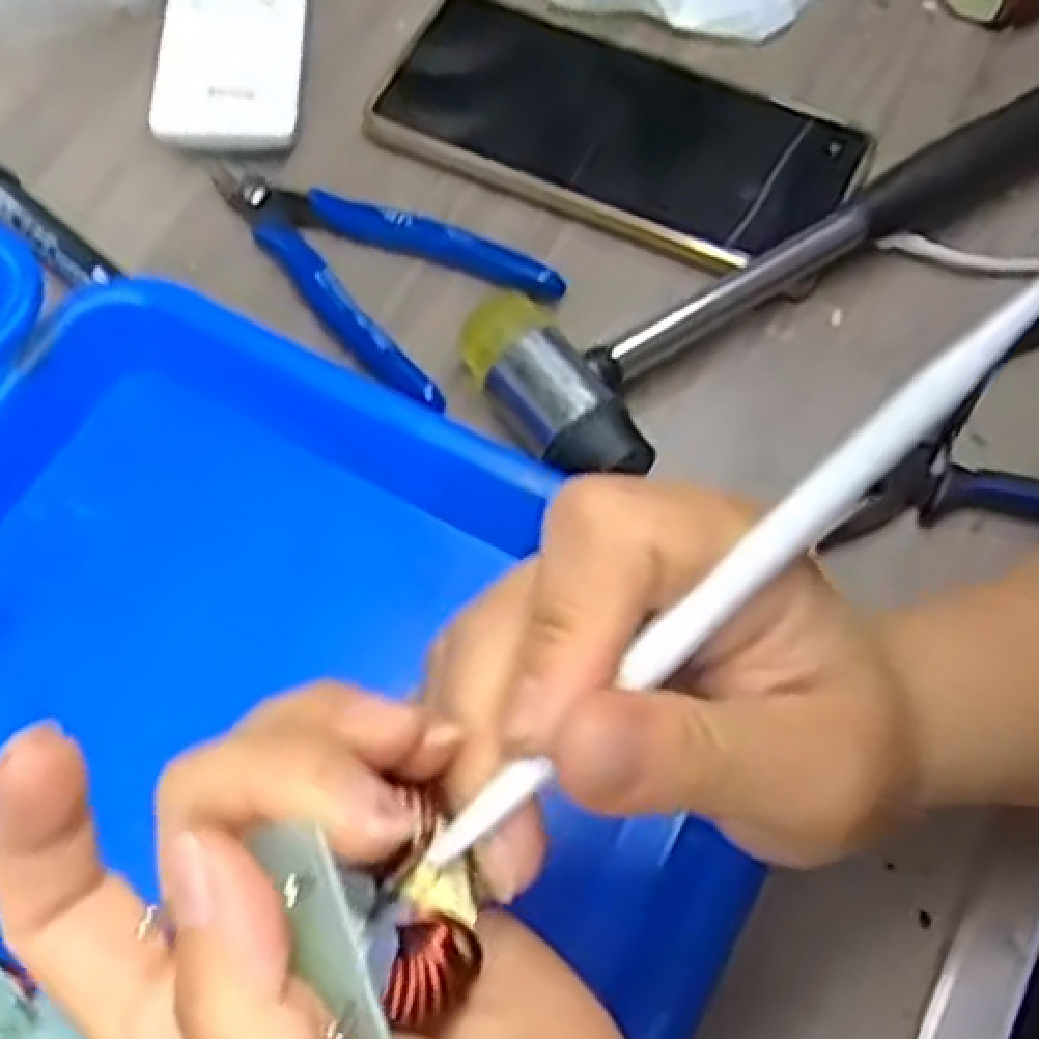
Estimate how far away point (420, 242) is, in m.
0.404
